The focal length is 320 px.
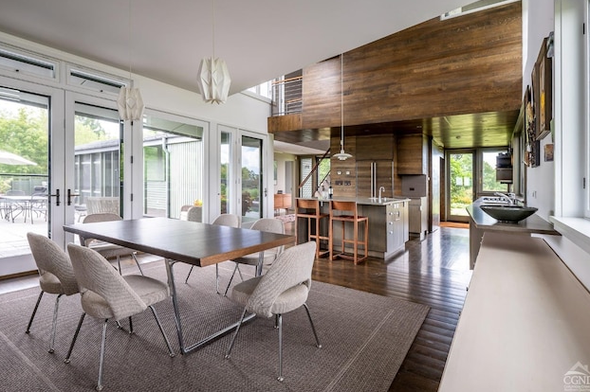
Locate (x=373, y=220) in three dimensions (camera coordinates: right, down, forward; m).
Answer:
(1.30, 0.40, 5.27)

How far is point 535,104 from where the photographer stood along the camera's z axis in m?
2.56

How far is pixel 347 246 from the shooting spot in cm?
552

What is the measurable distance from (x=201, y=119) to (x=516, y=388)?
253 inches

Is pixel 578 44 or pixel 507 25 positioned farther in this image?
pixel 507 25

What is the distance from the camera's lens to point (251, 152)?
762 cm

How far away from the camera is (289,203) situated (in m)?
12.7

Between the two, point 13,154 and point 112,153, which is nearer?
point 13,154

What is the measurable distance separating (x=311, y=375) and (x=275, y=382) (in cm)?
23

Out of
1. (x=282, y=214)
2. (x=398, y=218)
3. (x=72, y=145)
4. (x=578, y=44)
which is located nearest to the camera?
(x=578, y=44)

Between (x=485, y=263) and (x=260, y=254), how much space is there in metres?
1.72

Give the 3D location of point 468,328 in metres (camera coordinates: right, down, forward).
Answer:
(0.53, 0.41, 0.98)

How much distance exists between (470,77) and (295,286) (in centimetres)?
480

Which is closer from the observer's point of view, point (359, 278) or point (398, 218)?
point (359, 278)

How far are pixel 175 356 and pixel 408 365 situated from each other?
159 centimetres

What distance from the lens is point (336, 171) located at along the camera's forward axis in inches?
313

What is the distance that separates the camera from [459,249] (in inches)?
233

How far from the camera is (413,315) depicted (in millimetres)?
2893

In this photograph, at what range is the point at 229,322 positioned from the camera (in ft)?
9.02

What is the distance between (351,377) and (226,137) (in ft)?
19.2

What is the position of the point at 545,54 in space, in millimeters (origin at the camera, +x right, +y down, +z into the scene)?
(1583, -895, 2008)

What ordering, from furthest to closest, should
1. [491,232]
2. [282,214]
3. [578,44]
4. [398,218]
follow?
[282,214] → [398,218] → [491,232] → [578,44]

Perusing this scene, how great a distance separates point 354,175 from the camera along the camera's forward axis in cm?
775
